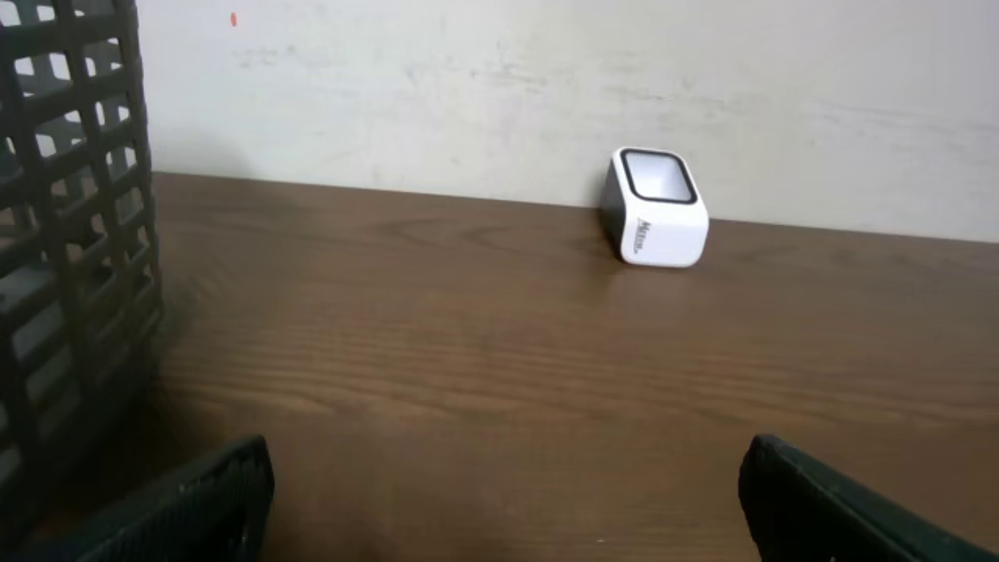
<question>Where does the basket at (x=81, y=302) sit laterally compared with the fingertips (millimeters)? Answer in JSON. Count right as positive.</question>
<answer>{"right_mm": -188}</answer>
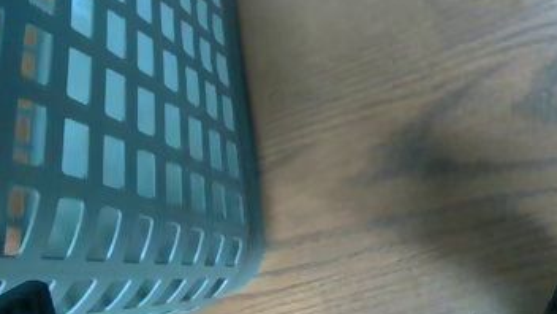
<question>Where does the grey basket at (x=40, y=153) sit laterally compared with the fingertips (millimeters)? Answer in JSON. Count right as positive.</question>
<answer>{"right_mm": -95}</answer>
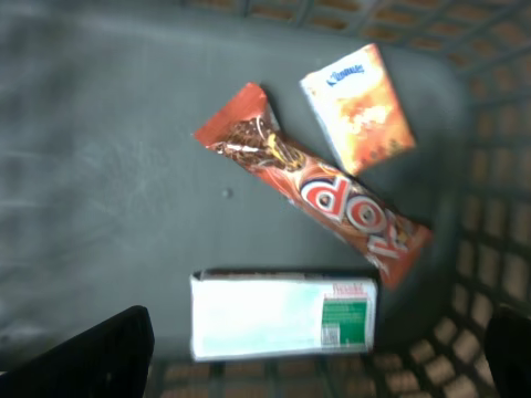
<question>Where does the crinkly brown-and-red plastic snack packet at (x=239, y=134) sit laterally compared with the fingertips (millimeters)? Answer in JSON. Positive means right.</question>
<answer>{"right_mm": -48}</answer>
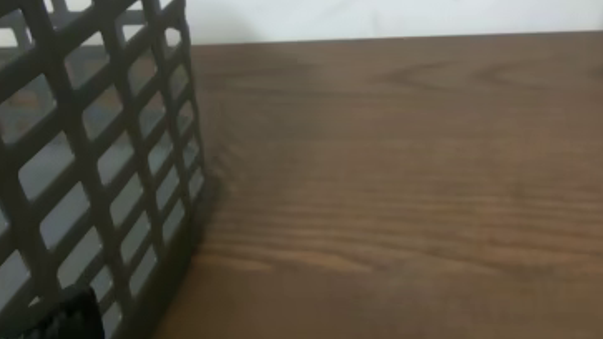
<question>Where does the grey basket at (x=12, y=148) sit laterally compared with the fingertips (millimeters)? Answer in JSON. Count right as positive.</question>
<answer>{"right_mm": -102}</answer>
